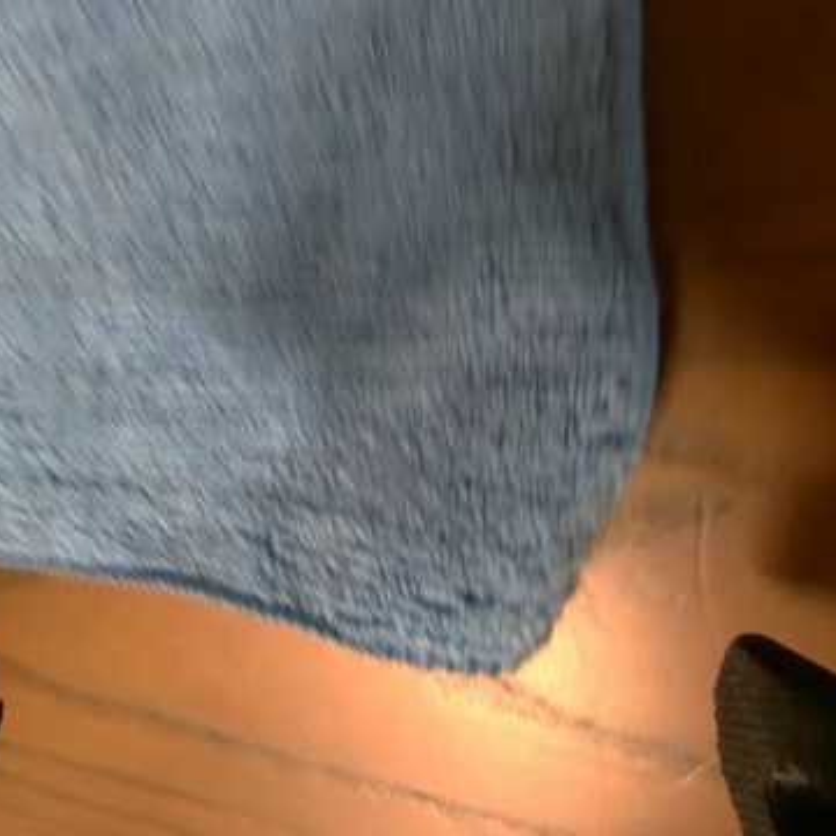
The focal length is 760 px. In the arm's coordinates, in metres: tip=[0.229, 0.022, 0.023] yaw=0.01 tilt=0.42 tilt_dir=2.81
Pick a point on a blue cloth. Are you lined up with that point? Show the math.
Blue cloth: at (133, 291)
Spot straight below the gripper: (429, 565)
Gap right in the image ≈ -0.058 m
Gap up in the image ≈ 0.043 m
Image right, in the arm's axes = (cos(yaw), sin(yaw)) = (cos(0.01), sin(0.01)) = (1.000, 0.010)
Image up, in the arm's axes = (-sin(yaw), cos(yaw)) = (-0.010, 1.000)
Move = gap right × image right + gap up × image up = -0.058 × (1.000, 0.010) + 0.043 × (-0.010, 1.000) = (-0.058, 0.042) m
New position = tip + move = (0.229, 0.022) + (-0.058, 0.042) = (0.171, 0.064) m
Length of the move = √((-0.058)² + 0.042²) = 0.072 m
Lined up (within 0.02 m)? 0.072 ≥ 0.02, so no
